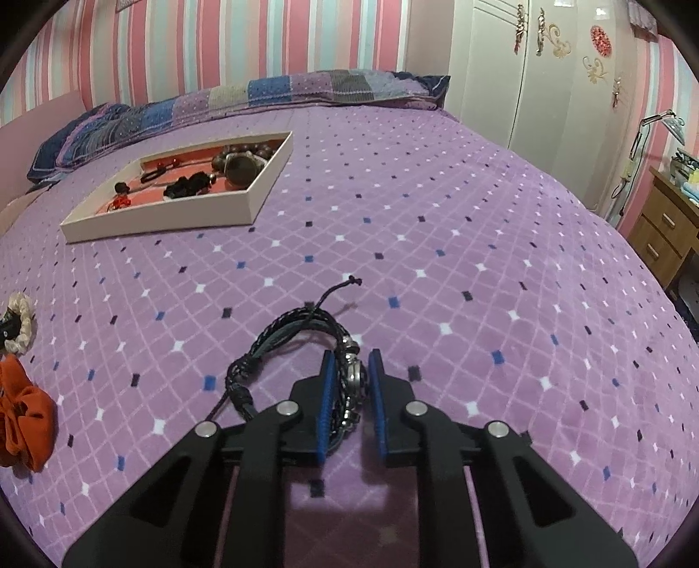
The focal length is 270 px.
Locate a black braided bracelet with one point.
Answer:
(297,323)

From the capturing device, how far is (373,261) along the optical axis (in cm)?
19.7

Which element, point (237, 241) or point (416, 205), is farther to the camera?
point (416, 205)

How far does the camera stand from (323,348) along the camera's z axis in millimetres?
136

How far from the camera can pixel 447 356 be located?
13.5 centimetres

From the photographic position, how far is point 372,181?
304 millimetres

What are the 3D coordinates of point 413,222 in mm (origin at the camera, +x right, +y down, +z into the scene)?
(58, -60, 238)

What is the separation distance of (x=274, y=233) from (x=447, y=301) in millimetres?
150

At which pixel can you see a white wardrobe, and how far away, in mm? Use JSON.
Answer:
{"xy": [524, 88], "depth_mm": 808}

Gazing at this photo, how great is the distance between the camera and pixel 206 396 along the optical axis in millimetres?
111

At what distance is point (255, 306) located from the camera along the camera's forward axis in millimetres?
159

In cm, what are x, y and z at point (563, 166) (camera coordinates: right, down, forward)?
(126.8, -71.5, 110.2)

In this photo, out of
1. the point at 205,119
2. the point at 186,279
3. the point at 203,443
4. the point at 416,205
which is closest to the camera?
the point at 203,443

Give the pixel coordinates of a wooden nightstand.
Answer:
(664,231)

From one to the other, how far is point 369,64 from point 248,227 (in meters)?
1.599

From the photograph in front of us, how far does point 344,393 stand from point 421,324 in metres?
0.071

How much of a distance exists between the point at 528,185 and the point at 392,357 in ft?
1.354

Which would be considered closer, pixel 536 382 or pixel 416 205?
pixel 536 382

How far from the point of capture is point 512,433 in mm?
57

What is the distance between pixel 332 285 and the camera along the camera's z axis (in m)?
0.175
